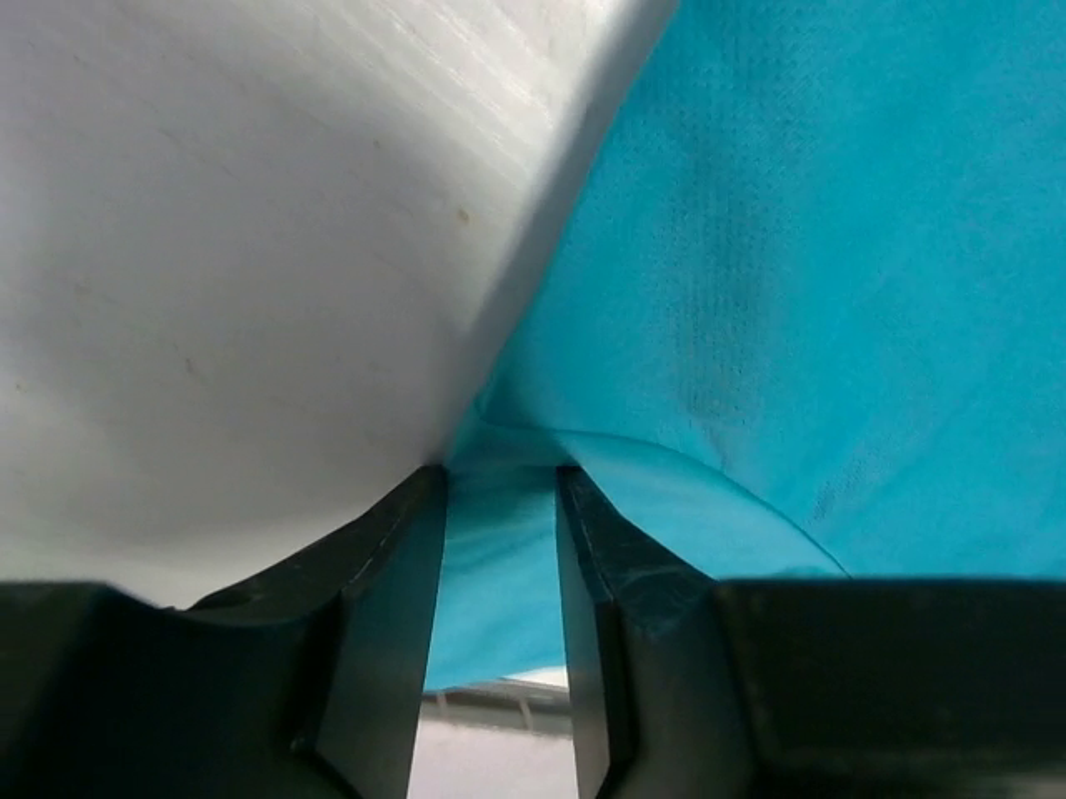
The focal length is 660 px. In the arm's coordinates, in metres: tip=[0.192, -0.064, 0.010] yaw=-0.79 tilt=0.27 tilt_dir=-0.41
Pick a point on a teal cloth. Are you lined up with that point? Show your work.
Teal cloth: at (790, 337)
Spot straight below the gripper: (496, 477)
Gap right in the image: about 0.061 m
Gap up in the image: about 0.033 m
Image right, in the arm's axes = (cos(yaw), sin(yaw)) = (cos(-0.79), sin(-0.79)) = (0.704, -0.710)
Image up, in the arm's axes = (-sin(yaw), cos(yaw)) = (0.710, 0.704)
Move = gap right * image right + gap up * image up = 0.061 * (0.704, -0.710) + 0.033 * (0.710, 0.704) = (0.066, -0.020) m
New position = tip + move = (0.192, -0.064) + (0.066, -0.020) = (0.258, -0.084) m
Distance to move = sqrt(0.066^2 + (-0.020)^2) = 0.069 m
Lined up (within 0.02 m)? 0.069 >= 0.02, so no
